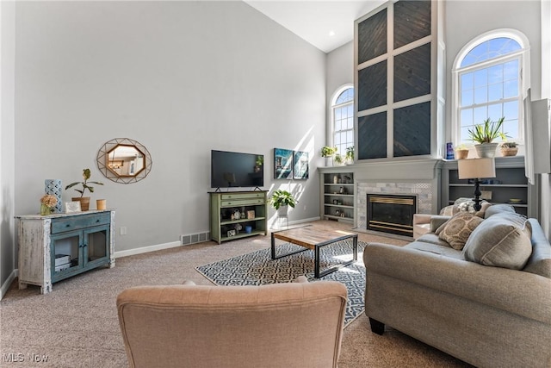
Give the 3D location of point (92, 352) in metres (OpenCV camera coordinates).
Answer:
(-1.23, 1.13, 1.59)

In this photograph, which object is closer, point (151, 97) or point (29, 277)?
point (29, 277)

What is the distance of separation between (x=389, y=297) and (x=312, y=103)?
571cm

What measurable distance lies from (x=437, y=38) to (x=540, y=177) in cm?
293

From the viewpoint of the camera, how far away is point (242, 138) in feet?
16.4

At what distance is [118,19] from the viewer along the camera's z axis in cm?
350

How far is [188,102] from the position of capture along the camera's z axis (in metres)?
4.21

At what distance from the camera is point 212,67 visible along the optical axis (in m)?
4.53

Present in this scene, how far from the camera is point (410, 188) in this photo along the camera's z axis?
464 centimetres

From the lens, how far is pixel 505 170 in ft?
13.3

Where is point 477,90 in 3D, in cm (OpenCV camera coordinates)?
(382, -176, 448)

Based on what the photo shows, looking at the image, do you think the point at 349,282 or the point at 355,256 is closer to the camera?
the point at 349,282

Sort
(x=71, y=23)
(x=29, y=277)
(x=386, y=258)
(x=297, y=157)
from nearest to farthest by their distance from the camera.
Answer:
(x=386, y=258) < (x=29, y=277) < (x=71, y=23) < (x=297, y=157)

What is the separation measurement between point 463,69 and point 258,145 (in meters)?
4.28

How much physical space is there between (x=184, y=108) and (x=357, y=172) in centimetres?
391

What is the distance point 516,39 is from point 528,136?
336 cm

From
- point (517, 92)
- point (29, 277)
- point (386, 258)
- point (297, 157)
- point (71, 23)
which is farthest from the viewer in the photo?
point (297, 157)

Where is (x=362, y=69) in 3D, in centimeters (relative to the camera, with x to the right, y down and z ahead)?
(200, -264, 546)

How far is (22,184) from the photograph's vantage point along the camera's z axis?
2.81 meters

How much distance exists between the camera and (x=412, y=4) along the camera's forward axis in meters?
4.70

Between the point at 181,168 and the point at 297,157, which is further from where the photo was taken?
the point at 297,157

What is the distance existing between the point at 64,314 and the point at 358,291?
2686mm

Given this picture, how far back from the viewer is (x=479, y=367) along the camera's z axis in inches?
52.4
